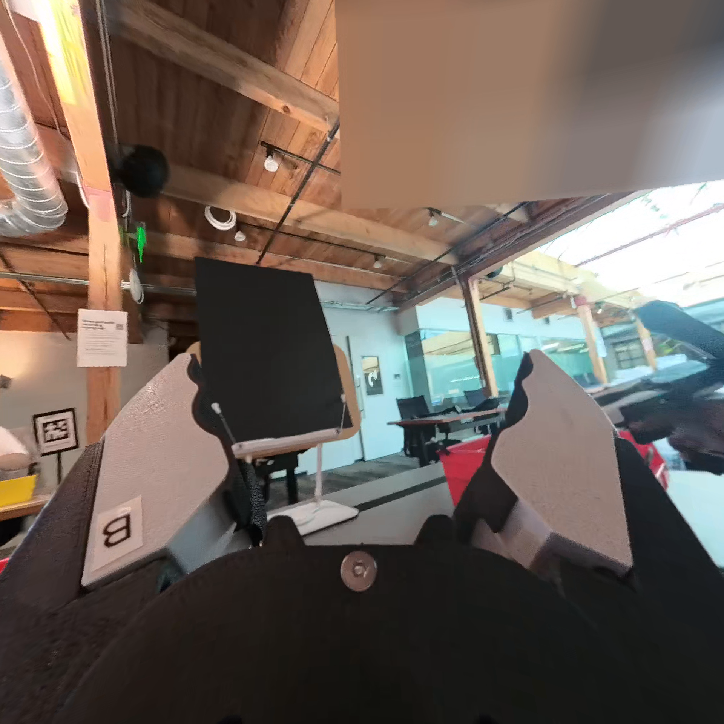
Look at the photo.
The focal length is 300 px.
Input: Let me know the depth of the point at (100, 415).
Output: Around 2.2 meters
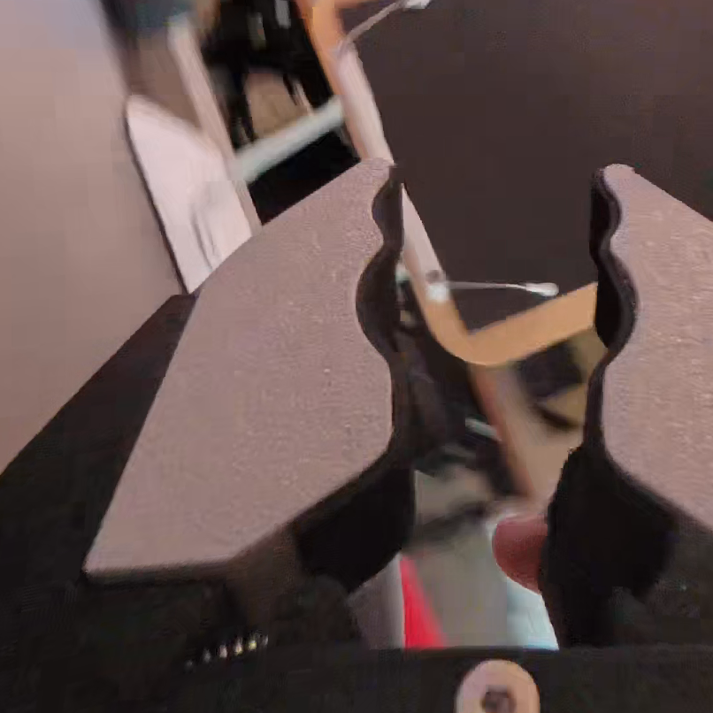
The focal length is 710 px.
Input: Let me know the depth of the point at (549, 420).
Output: Around 3.6 meters
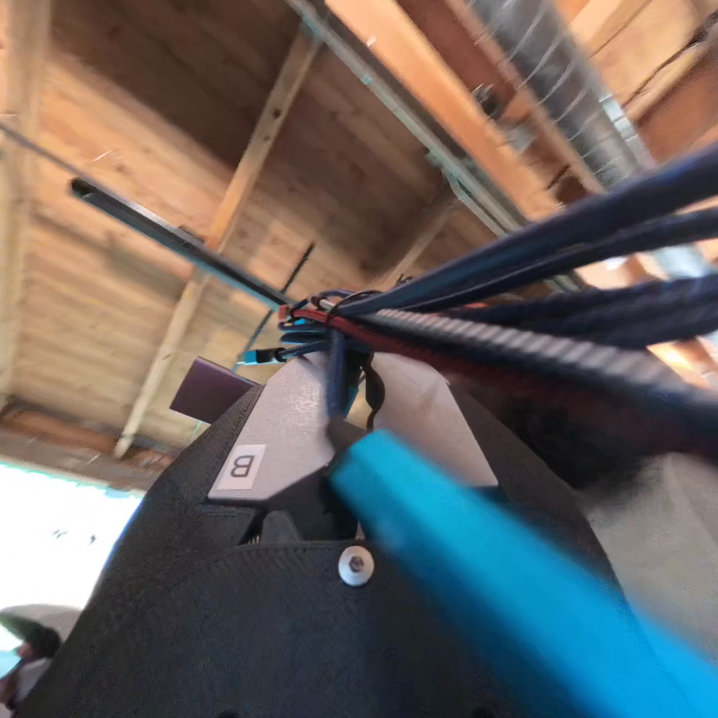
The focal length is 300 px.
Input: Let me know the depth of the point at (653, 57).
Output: Around 1.9 meters
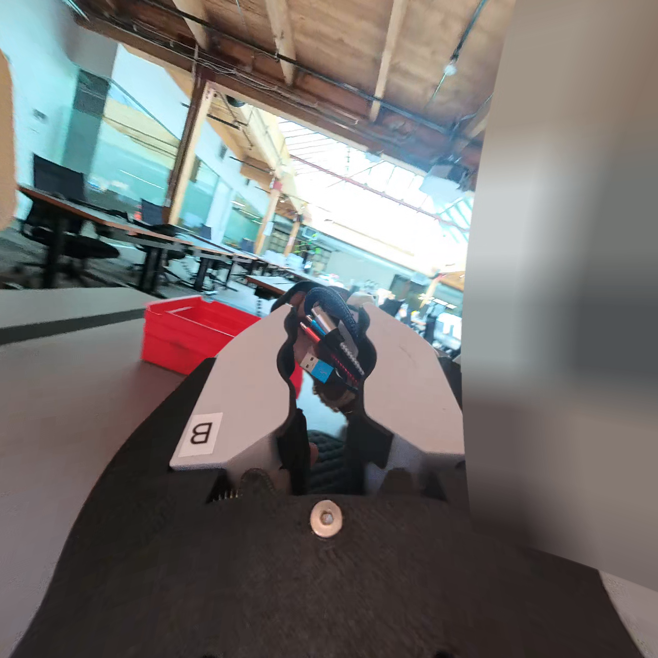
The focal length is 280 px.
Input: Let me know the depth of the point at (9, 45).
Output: Around 3.3 meters
